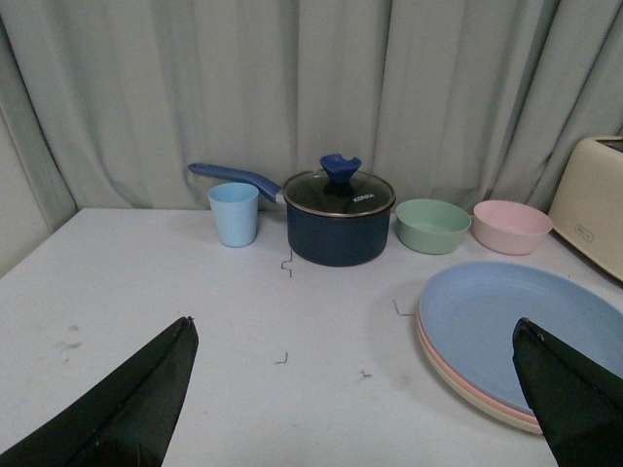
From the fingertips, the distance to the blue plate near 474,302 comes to 440 mm.
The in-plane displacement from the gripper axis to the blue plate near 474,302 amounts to 198 mm right and 245 mm down.
